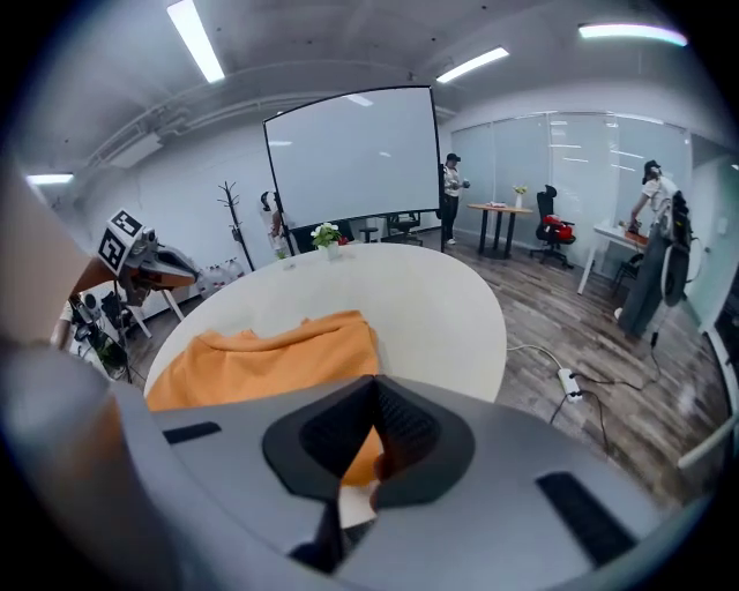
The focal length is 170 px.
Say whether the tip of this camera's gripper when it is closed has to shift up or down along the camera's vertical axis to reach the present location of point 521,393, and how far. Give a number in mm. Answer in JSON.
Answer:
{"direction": "down", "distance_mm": 505}

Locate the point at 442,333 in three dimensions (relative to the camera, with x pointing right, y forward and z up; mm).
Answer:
(113, 276, -68)

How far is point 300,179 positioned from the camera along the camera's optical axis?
1.05 metres

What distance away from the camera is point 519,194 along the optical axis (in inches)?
77.03

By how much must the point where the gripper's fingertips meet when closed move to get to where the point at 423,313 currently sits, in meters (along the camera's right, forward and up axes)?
(0.100, 0.222, 0.012)

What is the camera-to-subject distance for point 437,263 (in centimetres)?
53.1

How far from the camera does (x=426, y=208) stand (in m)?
1.13

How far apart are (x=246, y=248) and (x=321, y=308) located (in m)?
3.04

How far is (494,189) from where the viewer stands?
264.6 centimetres

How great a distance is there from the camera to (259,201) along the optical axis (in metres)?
2.33

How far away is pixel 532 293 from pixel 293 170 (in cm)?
239.5

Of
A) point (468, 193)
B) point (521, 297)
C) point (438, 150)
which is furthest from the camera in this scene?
point (468, 193)

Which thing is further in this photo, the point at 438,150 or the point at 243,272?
the point at 243,272

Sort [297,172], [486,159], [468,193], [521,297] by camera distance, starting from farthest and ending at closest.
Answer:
1. [468,193]
2. [486,159]
3. [521,297]
4. [297,172]

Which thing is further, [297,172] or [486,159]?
[486,159]

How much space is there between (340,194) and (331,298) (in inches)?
38.67

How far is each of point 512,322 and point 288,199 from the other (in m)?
1.98

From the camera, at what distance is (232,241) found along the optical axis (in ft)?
7.68

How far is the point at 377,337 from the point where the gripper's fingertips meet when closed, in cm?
18.4

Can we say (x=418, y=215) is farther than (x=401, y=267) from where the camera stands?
Yes

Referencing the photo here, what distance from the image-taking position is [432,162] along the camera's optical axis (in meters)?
0.96

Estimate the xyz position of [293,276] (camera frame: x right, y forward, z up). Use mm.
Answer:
(-299, 604, 59)

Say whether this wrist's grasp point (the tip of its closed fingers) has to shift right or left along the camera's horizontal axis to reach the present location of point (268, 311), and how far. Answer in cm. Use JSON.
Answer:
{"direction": "left", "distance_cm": 27.4}

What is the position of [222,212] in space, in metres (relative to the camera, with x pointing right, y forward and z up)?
(-2.453, 2.113, 1.277)

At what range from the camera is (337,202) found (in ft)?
3.72

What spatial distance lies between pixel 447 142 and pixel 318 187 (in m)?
3.88

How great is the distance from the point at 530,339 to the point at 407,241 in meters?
2.63
